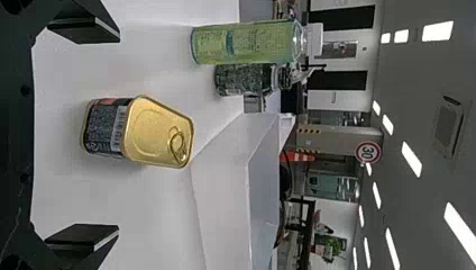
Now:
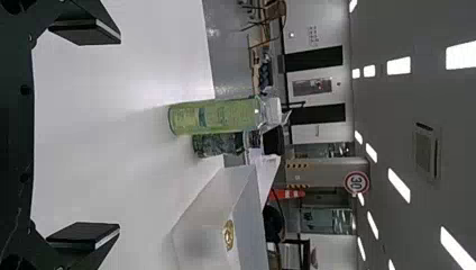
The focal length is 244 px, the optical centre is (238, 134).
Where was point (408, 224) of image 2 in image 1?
[413, 197]
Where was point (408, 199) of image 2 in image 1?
[418, 173]
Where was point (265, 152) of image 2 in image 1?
[281, 110]
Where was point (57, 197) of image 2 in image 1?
[66, 99]
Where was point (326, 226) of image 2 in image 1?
[329, 192]
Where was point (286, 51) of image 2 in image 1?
[312, 8]
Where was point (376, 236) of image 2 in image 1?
[378, 206]
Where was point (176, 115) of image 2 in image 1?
[200, 38]
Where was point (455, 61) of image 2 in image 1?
out of view
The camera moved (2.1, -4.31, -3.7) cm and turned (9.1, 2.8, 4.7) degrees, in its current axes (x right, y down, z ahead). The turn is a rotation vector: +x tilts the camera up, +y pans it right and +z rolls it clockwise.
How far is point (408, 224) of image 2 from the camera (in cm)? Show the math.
Same point in image 1: (413, 197)
Lens distortion: small
Corrected for the turn = (413, 197) rotated by (-9.1, -2.8, -4.7) degrees = (410, 223)
Shift in x = 410 - 408 = 2 px, too small to triangulate
Depth by eye ~ 444.6 cm
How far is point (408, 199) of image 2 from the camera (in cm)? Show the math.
Same point in image 1: (418, 173)
Lens distortion: small
Corrected for the turn = (418, 173) rotated by (-9.1, -2.8, -4.7) degrees = (410, 197)
Shift in x = 410 - 408 = 2 px, too small to triangulate
Depth by eye ~ 439.6 cm
